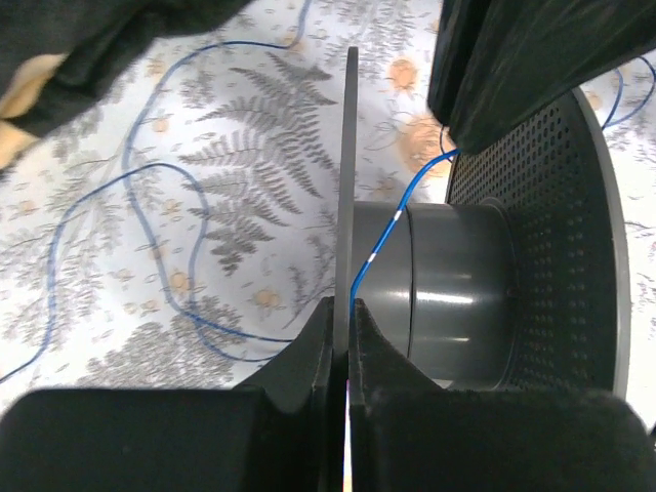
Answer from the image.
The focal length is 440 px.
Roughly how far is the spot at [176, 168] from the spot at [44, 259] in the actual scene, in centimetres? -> Somewhere around 11.0 cm.
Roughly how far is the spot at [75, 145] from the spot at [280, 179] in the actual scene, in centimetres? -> Somewhere around 14.5 cm.
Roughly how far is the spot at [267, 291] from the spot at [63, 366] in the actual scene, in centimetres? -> Somewhere around 14.7 cm.
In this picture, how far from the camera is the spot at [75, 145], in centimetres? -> Looks like 31.5 cm.
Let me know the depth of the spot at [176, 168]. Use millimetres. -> Somewhere near 309 mm.
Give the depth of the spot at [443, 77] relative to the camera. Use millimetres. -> I'd estimate 109 mm.
